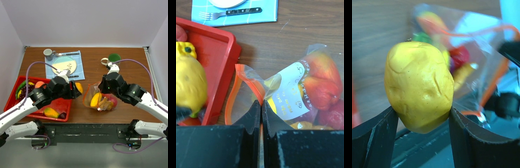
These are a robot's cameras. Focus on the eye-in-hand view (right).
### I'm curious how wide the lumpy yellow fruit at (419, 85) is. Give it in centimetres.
5.8 cm

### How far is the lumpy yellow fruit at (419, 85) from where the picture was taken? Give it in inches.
4.1 in

